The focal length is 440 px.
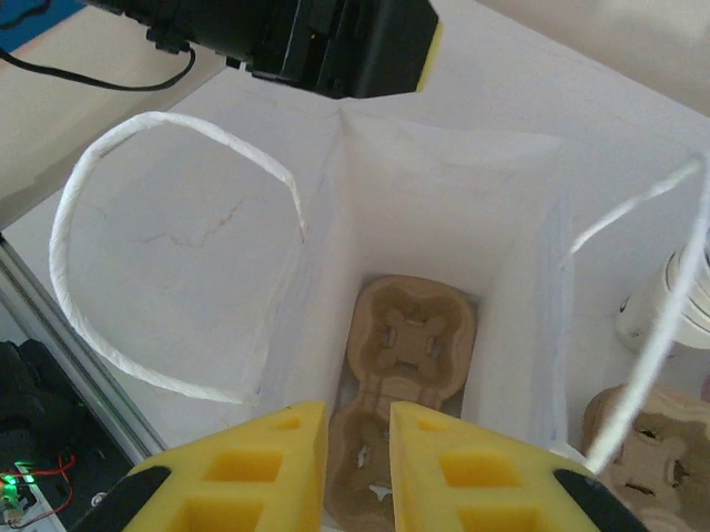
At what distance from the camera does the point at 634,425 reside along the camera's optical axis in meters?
0.362

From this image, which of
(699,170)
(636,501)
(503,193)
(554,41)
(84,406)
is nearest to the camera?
(503,193)

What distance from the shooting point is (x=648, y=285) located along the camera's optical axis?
0.373 meters

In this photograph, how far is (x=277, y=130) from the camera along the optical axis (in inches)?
22.41

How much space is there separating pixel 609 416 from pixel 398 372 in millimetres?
169

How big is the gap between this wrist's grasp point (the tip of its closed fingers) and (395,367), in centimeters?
31.8

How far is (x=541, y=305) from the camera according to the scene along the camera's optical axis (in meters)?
0.211

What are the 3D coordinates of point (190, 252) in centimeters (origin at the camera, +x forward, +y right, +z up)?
(49.9, -18.7, 1.6)

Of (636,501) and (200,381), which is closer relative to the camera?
(636,501)

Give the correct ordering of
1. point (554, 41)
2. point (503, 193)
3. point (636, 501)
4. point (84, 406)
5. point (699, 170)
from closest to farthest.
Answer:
1. point (503, 193)
2. point (636, 501)
3. point (84, 406)
4. point (699, 170)
5. point (554, 41)

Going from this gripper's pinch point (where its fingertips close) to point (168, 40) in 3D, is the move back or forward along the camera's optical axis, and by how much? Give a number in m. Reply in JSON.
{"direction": "forward", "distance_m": 0.101}

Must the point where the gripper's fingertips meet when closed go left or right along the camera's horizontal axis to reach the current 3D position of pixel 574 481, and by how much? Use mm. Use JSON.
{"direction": "right", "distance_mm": 30}

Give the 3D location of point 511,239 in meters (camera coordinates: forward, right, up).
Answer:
(0.290, 0.106, 0.017)

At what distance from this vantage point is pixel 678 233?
0.474m

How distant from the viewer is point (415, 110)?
569mm

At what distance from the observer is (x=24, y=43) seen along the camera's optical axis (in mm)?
474

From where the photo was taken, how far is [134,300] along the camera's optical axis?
478 millimetres

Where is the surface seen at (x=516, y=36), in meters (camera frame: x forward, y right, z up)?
(0.616, 0.233, 0.328)

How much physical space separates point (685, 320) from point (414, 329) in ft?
0.707

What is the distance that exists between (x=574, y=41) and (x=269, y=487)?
2.365 ft

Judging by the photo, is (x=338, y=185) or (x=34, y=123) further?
(x=34, y=123)

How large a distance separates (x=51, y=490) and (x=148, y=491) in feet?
1.468

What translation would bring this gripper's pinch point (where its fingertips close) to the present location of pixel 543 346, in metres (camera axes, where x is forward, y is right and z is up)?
(0.102, 0.084, -0.003)

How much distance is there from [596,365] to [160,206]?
0.512 metres

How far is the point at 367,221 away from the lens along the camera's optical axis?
0.316 metres

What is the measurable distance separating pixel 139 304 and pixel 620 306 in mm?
510

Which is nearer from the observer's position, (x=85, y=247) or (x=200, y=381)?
(x=200, y=381)
